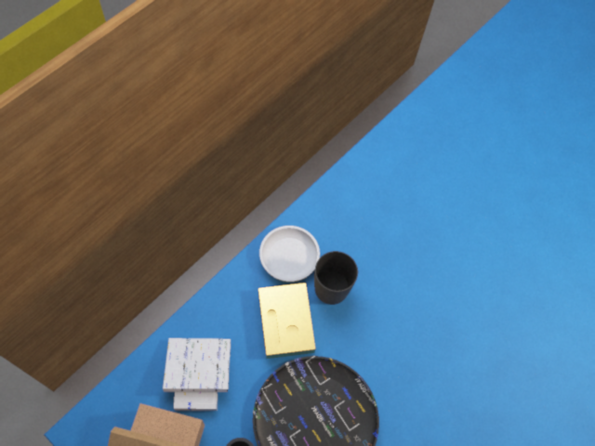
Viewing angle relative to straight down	25°
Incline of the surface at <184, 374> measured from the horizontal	13°
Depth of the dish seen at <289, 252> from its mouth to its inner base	1.7 centimetres
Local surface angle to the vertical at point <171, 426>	90°
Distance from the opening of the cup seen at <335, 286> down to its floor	7.9 centimetres
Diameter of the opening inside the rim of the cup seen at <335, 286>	6.9 centimetres
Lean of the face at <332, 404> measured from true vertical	90°
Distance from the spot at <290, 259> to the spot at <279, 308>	10.5 centimetres
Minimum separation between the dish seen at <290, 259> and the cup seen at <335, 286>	1.0 centimetres
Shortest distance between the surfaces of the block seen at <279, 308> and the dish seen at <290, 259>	0.9 centimetres
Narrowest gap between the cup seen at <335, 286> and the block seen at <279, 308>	1.5 centimetres
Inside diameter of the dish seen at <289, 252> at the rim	9.9 centimetres
